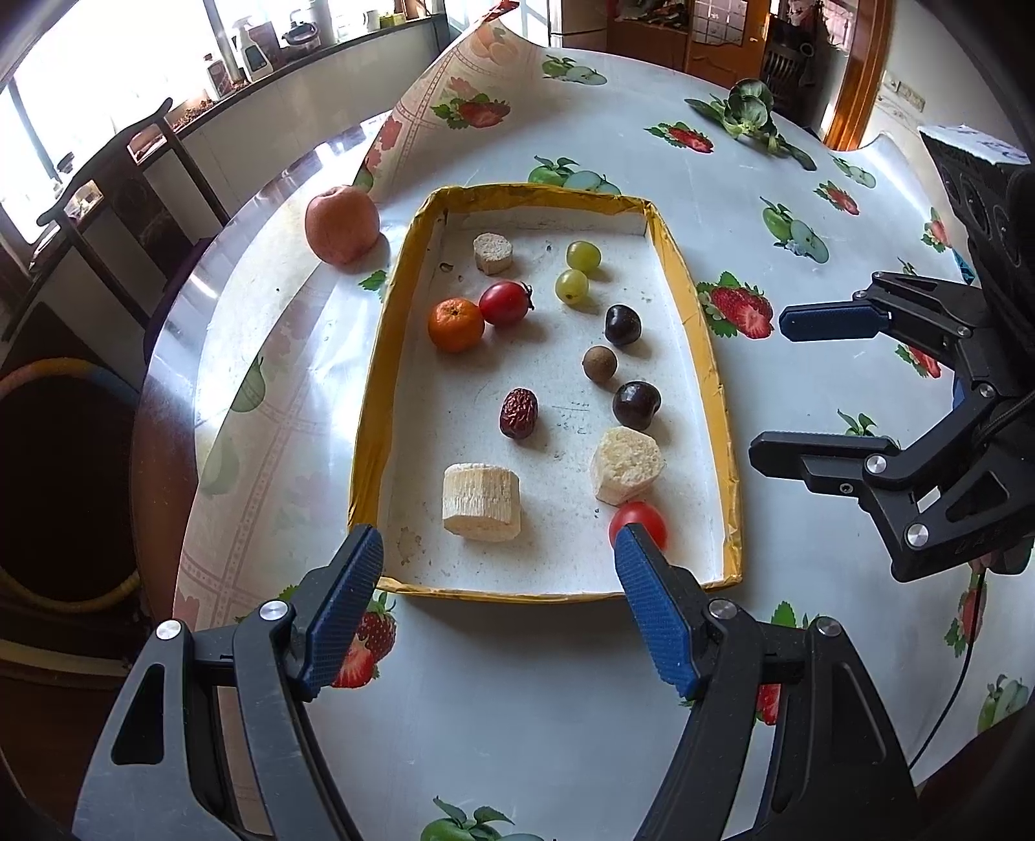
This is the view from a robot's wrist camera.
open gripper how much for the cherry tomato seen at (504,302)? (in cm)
3.5 cm
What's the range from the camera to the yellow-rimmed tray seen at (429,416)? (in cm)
24.0 cm
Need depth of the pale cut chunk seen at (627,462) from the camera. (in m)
0.183 m
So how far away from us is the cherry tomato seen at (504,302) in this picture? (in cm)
24.9 cm
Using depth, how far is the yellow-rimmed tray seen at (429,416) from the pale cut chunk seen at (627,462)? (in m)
0.120 m
